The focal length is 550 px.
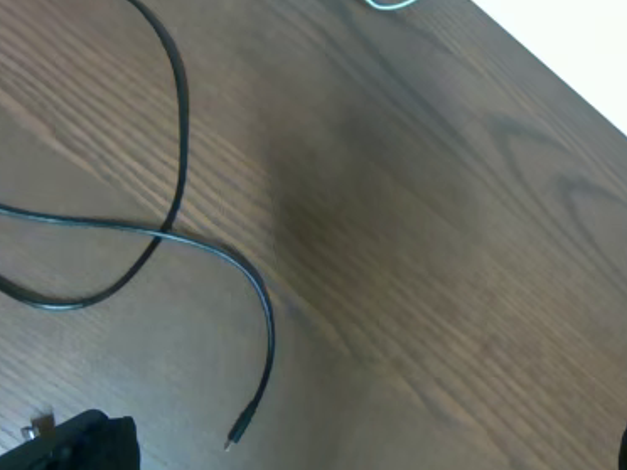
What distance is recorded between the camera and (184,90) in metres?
0.434

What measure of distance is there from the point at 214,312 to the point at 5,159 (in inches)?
6.75

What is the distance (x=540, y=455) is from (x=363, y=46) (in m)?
0.381

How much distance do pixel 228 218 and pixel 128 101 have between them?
4.38 inches

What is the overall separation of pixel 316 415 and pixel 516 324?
189mm

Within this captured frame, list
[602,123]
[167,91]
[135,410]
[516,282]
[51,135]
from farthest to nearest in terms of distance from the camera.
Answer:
[602,123] > [516,282] > [167,91] > [51,135] > [135,410]

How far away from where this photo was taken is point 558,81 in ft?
1.721

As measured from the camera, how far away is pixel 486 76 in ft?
1.658

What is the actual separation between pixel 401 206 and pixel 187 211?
0.169m

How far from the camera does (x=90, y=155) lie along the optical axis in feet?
1.336

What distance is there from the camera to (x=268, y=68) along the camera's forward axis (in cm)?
45.6

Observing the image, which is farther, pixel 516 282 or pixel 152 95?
pixel 516 282

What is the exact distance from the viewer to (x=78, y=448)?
8.8cm

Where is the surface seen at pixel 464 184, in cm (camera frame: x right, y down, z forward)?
(13.4, -4.5, 47.3)

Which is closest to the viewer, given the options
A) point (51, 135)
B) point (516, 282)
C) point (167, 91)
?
point (51, 135)

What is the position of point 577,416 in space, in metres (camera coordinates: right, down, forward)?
(0.229, 0.158, 0.445)

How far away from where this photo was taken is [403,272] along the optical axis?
17.33 inches

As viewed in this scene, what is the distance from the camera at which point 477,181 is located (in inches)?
18.78

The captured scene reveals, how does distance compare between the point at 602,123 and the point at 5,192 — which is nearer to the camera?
the point at 5,192

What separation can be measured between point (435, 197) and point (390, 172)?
0.148 feet

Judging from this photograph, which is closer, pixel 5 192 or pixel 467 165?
pixel 5 192

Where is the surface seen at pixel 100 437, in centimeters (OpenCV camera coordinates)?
(-3.5, 3.3, 9.4)

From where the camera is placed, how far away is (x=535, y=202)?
1.593 ft
